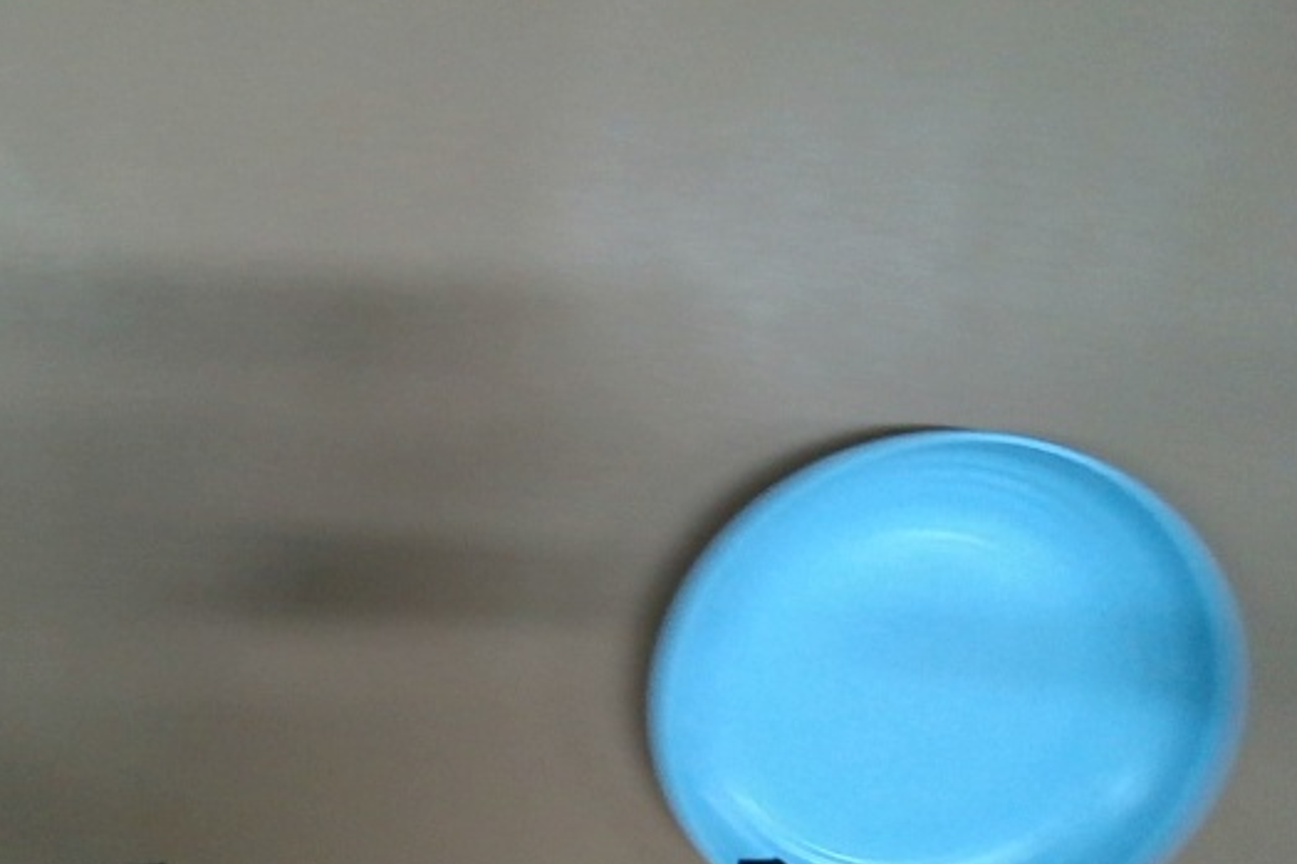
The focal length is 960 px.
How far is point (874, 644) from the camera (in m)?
0.35
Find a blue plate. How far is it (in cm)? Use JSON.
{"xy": [951, 659], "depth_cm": 35.0}
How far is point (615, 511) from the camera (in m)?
0.35
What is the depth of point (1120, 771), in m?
0.35
